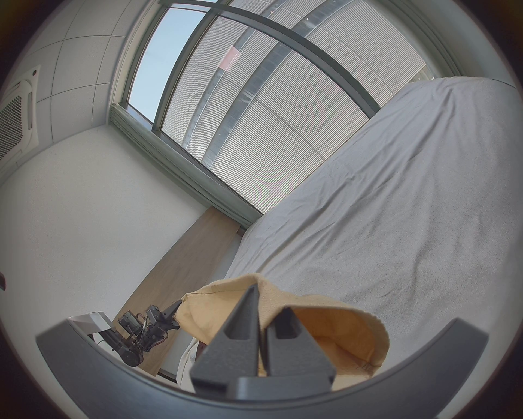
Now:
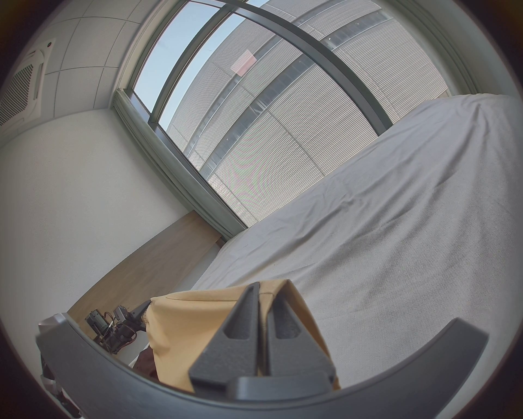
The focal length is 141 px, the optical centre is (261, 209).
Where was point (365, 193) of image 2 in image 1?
[361, 171]
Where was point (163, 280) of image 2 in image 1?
[198, 272]
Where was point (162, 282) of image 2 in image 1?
[199, 273]
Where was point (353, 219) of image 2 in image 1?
[355, 189]
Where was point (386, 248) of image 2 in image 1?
[378, 202]
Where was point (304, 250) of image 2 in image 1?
[325, 216]
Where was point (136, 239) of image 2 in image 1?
[166, 241]
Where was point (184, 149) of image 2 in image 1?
[193, 151]
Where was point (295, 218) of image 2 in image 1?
[310, 197]
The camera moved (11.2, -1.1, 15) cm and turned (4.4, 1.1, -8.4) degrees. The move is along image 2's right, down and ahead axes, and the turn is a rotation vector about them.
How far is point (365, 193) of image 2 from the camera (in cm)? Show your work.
In image 1: (361, 171)
Lens distortion: too large to triangulate
Depth by eye ≈ 36.0 cm
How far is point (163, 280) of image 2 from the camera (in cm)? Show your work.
In image 1: (198, 272)
Lens distortion: too large to triangulate
Depth by eye ≈ 81.0 cm
